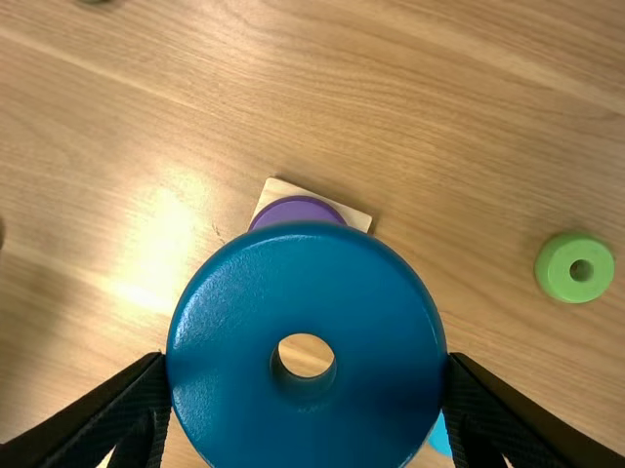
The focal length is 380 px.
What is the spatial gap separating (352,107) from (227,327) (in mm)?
243

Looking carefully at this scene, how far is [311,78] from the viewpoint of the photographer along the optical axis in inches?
11.35

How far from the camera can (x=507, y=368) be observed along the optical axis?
0.311 m

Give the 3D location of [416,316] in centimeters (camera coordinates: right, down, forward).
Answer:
(2.4, 1.8, 8.2)

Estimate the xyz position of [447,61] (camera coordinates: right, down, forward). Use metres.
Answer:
(0.106, -0.130, 0.281)

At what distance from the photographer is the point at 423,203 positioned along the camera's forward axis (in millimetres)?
296

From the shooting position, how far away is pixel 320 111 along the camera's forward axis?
0.291 m

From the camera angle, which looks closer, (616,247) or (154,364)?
(154,364)

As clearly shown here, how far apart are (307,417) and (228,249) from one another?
0.042 metres

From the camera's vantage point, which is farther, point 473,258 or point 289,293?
point 473,258

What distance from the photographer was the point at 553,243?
285 mm

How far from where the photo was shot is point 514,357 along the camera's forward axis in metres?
0.309

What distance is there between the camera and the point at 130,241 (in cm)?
31.2

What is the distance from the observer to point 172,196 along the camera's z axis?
12.04 inches

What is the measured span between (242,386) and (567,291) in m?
0.287

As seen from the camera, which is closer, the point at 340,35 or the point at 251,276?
the point at 251,276

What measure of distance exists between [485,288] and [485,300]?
11 millimetres
